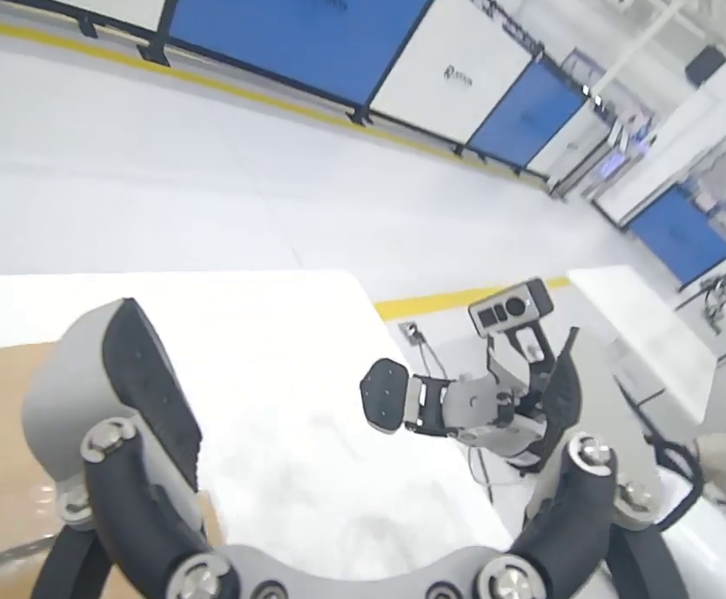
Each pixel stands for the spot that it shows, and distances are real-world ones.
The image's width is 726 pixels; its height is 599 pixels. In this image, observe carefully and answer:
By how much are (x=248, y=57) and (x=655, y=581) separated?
9.219ft

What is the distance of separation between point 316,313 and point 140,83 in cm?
188.5

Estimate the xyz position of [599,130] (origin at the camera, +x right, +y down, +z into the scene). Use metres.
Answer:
(2.709, -1.946, 4.755)

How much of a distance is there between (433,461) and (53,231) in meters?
1.25

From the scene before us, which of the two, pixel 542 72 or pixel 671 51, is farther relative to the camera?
pixel 671 51

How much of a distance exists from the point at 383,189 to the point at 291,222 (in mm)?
951

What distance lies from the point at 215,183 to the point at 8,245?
0.83 metres

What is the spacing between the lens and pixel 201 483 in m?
0.40

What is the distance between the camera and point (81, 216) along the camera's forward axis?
127.3 cm

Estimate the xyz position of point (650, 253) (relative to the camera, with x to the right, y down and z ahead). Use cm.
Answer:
(371.6, -59.1, 533.0)

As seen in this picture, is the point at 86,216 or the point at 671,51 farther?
the point at 671,51

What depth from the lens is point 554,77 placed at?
3.78 metres

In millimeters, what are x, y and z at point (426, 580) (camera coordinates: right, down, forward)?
(9, 41, 59)

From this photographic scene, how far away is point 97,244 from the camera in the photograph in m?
1.25

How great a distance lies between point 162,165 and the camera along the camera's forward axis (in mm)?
1636

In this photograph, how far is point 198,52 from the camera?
2.22m

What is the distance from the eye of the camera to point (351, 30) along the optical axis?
8.344 feet

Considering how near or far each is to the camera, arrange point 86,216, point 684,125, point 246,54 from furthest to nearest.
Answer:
point 684,125
point 246,54
point 86,216

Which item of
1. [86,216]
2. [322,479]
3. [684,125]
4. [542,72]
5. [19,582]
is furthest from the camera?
[684,125]

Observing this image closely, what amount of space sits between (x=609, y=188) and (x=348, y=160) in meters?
4.01

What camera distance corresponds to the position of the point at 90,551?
0.07 metres

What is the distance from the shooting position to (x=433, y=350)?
1.84m

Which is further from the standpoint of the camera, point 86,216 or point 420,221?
point 420,221
